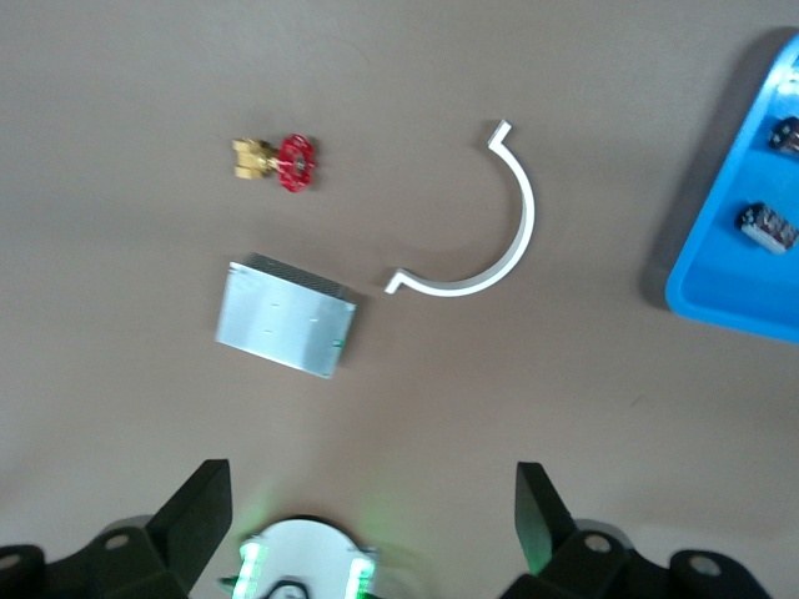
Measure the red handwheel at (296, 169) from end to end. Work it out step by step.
Physical size ~ 5.0 cm
Endpoints: (296, 135), (296, 191)
Size in the image = 191 - 135 = 56 px
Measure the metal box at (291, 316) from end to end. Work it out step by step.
Physical size ~ 13.2 cm
Endpoints: (225, 293), (346, 335)
Size in the image = sqrt((346 - 225)**2 + (335 - 293)**2) = 128 px
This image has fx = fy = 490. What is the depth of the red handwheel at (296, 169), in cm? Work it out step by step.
Distance from the camera = focal length * physical size / size in the image = 490 * 5.0 / 56 = 43.8 cm
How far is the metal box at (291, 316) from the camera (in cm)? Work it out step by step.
Distance from the camera = focal length * physical size / size in the image = 490 * 13.2 / 128 = 50.5 cm
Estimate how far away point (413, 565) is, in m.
0.705
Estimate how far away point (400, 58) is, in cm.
43.0
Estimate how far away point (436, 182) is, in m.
0.473
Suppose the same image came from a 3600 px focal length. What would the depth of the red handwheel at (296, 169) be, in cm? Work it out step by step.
Distance from the camera = focal length * physical size / size in the image = 3600 * 5.0 / 56 = 321.4 cm
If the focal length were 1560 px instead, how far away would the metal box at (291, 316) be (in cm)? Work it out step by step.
Distance from the camera = focal length * physical size / size in the image = 1560 * 13.2 / 128 = 160.9 cm
